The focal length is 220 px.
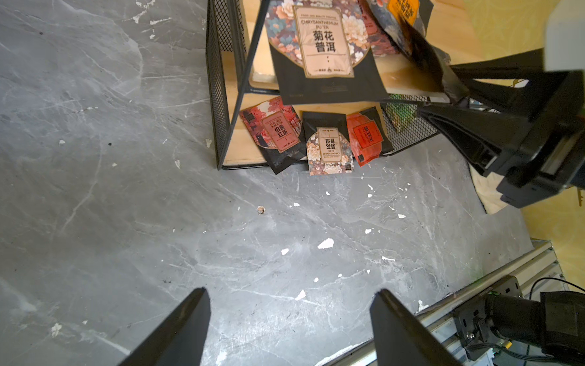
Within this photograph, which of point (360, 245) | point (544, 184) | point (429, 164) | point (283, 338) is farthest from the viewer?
point (429, 164)

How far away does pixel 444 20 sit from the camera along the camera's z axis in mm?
236

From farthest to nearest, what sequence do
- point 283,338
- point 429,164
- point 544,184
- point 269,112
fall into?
point 429,164, point 269,112, point 283,338, point 544,184

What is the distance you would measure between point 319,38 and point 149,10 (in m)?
0.272

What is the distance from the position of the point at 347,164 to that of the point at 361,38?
190mm

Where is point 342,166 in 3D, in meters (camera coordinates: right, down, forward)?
(0.075, -0.024, 0.331)

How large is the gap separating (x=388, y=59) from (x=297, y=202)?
0.189 metres

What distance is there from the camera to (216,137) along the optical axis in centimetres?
27.4

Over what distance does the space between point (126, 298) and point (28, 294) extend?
0.072 metres

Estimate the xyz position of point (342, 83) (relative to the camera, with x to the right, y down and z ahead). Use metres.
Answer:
(0.034, -0.064, 0.150)

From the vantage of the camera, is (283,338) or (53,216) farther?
(283,338)

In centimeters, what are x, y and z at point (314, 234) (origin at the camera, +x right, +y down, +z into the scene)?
(3.0, 6.6, 30.7)

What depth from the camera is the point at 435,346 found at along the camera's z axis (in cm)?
6.6

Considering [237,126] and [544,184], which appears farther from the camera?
[237,126]

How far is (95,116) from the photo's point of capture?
231mm

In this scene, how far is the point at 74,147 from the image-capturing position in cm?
21.8

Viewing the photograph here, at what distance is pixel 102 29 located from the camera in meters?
0.251

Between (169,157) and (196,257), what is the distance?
0.368ft

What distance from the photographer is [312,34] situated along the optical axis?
0.487 ft

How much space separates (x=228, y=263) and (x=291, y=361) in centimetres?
13.0

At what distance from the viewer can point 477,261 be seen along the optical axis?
1.430ft

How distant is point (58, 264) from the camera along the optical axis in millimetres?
196

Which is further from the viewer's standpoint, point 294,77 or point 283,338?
point 283,338
